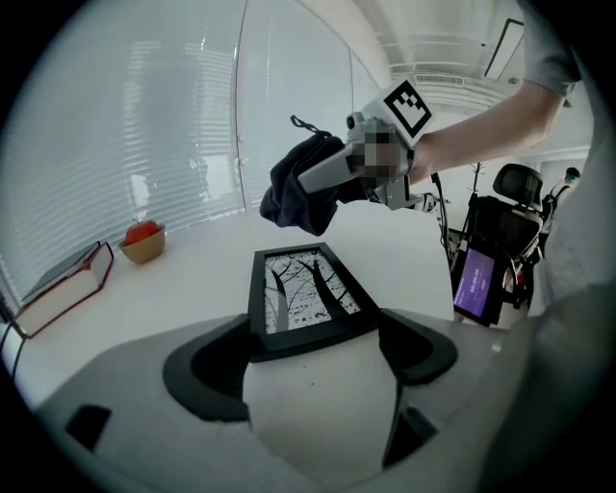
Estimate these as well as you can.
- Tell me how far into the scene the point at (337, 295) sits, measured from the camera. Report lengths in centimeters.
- Looks like 15.4 cm.
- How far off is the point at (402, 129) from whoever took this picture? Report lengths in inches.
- Depth: 4.2 in.
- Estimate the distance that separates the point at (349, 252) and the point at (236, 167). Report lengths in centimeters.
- About 56.2 cm.
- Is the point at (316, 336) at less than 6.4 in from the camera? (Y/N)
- Y
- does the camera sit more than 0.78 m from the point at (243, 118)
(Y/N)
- N
